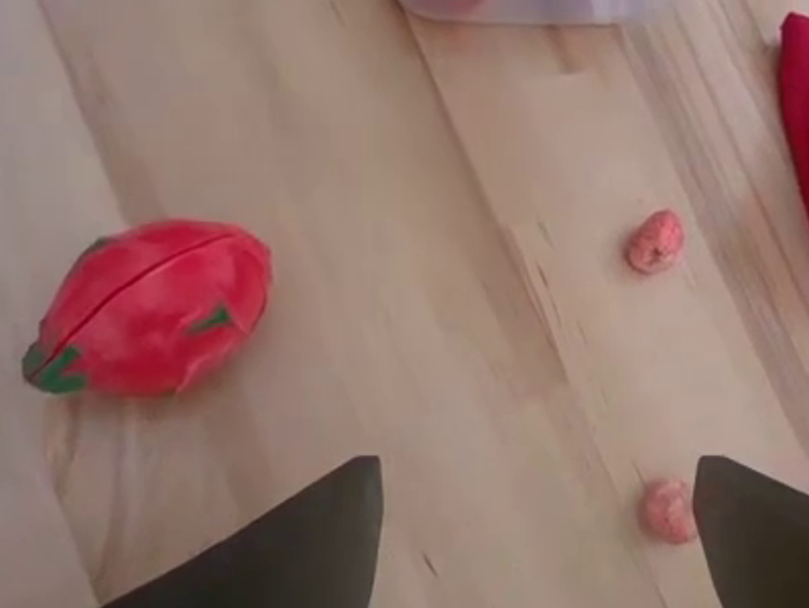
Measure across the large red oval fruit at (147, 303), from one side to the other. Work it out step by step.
Real size ≈ 4.8 cm
Edge pixels: (147, 226), (147, 393)
Size in the image = 393 - 226 = 167 px
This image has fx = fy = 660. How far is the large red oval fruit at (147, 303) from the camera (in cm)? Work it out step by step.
Depth = focal length · real size / size in the image = 660 · 4.8 / 167 = 19.0 cm
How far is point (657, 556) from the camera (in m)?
0.280
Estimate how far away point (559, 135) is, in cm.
31.2
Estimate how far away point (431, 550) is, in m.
0.241
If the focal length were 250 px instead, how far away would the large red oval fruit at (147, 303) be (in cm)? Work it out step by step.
Depth = focal length · real size / size in the image = 250 · 4.8 / 167 = 7.2 cm
